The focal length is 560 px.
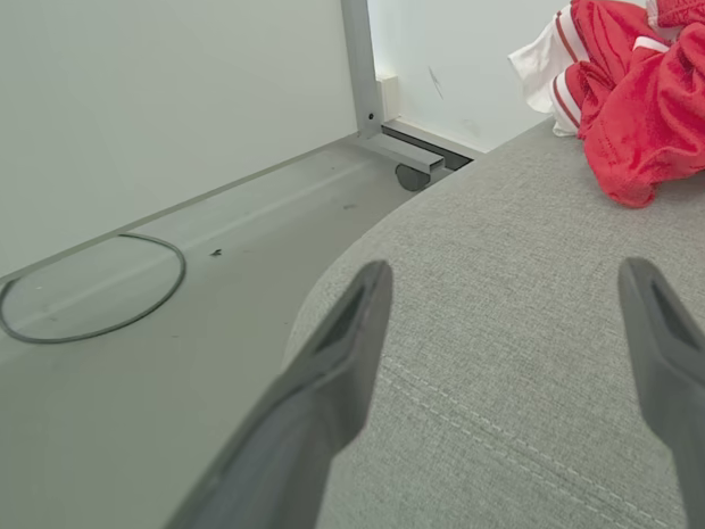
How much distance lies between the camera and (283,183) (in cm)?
113.2

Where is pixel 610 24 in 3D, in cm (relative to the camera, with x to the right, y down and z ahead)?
(18.3, -17.6, 36.7)

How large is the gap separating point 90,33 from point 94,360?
0.418 m

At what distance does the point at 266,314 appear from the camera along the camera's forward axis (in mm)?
872

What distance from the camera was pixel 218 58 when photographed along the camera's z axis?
888 mm

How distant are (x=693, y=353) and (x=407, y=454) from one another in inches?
7.96

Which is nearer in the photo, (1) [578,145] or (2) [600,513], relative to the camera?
(2) [600,513]

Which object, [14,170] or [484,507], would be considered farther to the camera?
[14,170]

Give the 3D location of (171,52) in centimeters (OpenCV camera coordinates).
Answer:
(-24.4, -29.4, 84.5)

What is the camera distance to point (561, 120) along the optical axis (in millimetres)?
398

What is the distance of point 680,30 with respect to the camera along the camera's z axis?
34.1 cm

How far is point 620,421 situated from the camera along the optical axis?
21.3 cm

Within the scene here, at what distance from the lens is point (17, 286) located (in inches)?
35.64

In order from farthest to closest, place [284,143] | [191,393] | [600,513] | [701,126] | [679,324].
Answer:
[284,143] > [191,393] > [701,126] > [600,513] > [679,324]

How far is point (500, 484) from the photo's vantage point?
0.229 meters

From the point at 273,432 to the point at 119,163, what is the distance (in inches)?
33.46

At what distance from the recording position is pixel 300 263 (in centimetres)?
97.7

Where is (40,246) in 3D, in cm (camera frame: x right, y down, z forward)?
(-39.6, -2.4, 83.3)

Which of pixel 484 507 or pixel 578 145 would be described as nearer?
pixel 484 507

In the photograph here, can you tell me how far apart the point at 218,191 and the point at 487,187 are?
675 mm

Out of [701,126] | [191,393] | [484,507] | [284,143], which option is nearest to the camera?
[484,507]

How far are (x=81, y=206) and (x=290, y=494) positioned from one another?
855mm

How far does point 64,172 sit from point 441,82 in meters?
0.613
